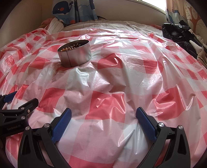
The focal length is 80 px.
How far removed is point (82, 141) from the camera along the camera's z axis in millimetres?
72

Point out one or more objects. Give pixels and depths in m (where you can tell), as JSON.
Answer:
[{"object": "striped pillow", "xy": [56, 24]}, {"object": "whale-print curtain", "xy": [72, 9]}, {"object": "tin", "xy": [76, 55], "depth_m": 0.178}]

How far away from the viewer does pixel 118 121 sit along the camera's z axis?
0.299 feet

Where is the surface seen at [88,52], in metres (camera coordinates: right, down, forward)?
(-0.041, -0.096, 0.205)

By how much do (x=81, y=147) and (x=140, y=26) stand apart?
96.9 cm

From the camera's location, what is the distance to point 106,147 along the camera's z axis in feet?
0.216

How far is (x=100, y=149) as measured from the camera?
2.56 inches

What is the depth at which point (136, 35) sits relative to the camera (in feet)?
1.291

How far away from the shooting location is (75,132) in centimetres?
8.1

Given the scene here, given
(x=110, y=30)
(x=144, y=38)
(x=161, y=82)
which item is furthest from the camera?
(x=110, y=30)

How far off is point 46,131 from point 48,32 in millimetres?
720

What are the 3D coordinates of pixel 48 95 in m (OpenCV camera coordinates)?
(-0.109, 0.017, 0.128)

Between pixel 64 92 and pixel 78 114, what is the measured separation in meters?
0.051

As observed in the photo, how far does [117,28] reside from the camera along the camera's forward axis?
53.9cm

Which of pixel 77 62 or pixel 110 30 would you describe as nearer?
pixel 77 62

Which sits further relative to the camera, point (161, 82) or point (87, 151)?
point (161, 82)

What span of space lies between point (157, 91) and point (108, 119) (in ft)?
0.342

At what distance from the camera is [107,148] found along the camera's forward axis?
2.56 inches
